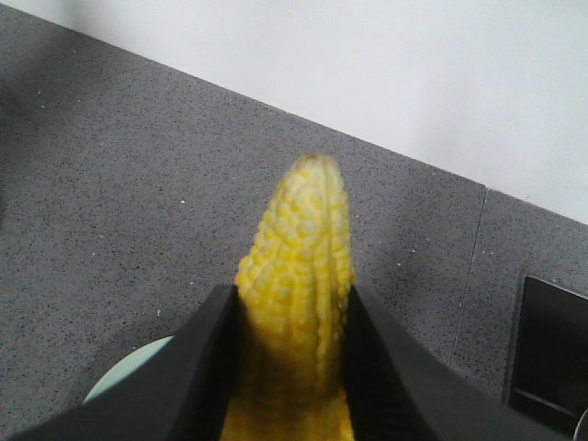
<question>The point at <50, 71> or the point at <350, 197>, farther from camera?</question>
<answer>The point at <50, 71> is the more distant one.</answer>
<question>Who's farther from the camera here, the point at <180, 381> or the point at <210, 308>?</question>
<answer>The point at <210, 308>, I'd say.</answer>
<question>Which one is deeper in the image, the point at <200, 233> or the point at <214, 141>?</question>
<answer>My answer is the point at <214, 141>.</answer>
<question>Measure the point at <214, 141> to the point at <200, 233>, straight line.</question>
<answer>Around 13 cm, point to point.</answer>
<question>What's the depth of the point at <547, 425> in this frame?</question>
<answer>43 cm from the camera.</answer>
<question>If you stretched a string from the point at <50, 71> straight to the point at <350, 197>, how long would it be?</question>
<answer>It comes to 44 cm.</answer>
